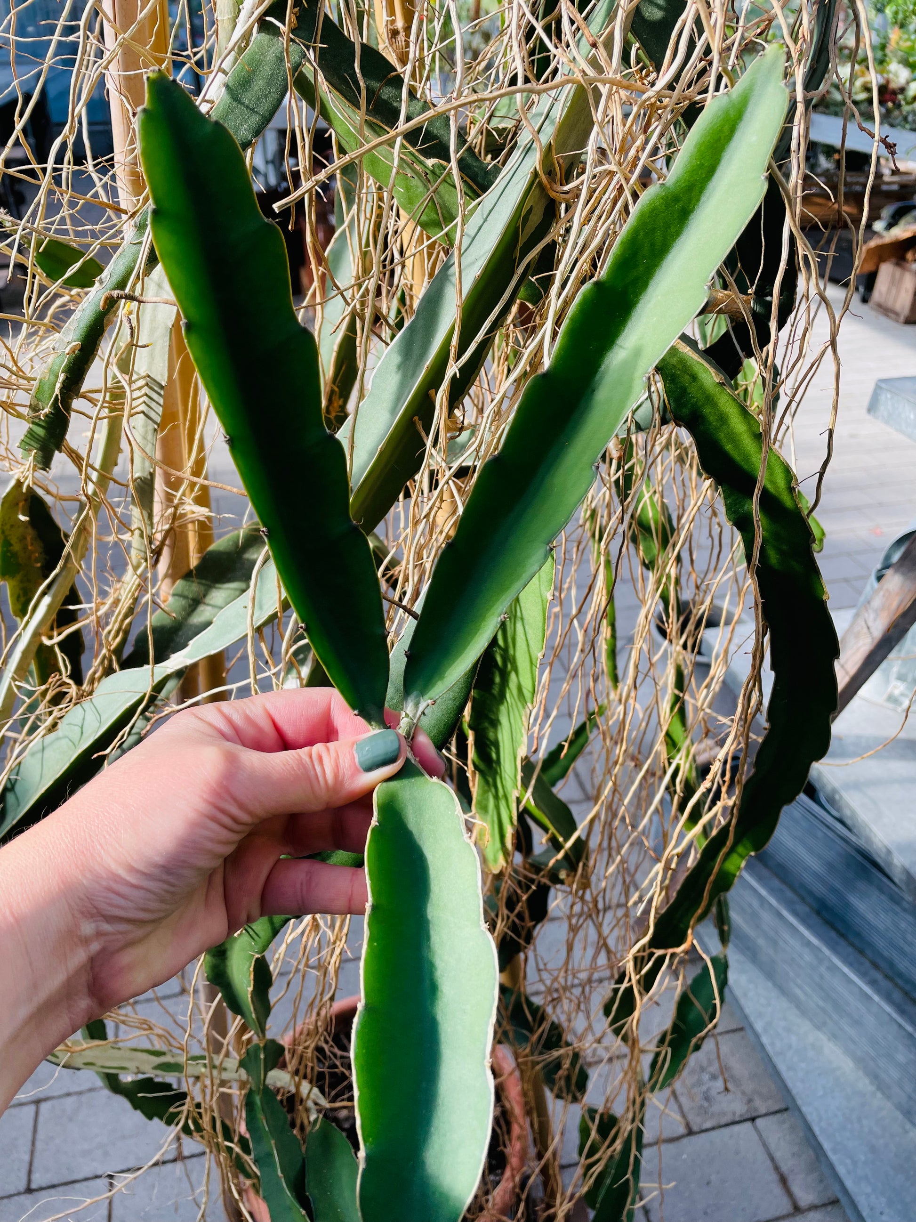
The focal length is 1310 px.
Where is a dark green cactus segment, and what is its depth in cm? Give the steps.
Position in the image: (785, 644)
Opposite edges: (619, 1025), (727, 380)
Size in pixels = sqrt((727 - 619)^2 + (1025 - 380)^2) = 654 px
Physical size: about 42.0 cm
Depth = focal length * physical size / size in pixels = 1310 * 42.0 / 654 = 84.1 cm
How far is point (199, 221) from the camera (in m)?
0.644
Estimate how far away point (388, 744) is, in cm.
74.2
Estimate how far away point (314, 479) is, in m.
0.692
